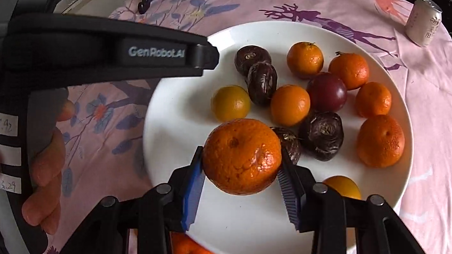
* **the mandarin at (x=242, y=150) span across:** 1.7 in
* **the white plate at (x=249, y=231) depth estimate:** 5.0 in
